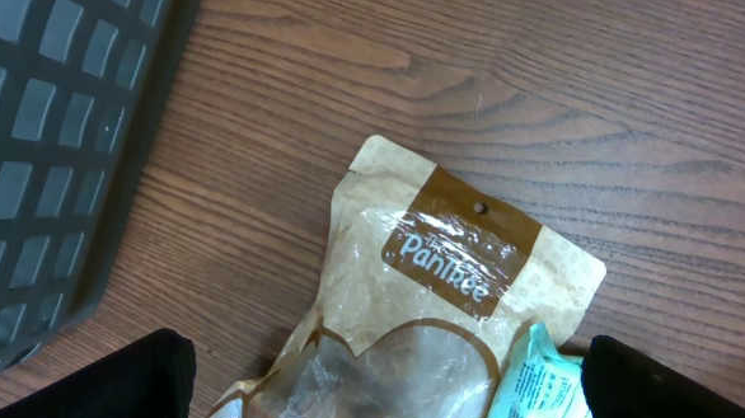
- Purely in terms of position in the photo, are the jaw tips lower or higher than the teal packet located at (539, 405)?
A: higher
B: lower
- A
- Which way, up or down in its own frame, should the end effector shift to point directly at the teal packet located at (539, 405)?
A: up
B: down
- B
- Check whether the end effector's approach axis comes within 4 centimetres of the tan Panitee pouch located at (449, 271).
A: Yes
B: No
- B
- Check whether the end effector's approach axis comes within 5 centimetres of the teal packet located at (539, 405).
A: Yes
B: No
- B
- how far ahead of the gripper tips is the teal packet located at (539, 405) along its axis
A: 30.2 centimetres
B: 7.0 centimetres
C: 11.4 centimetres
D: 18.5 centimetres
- B
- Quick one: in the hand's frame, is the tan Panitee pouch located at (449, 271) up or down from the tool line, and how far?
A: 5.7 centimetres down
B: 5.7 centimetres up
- A
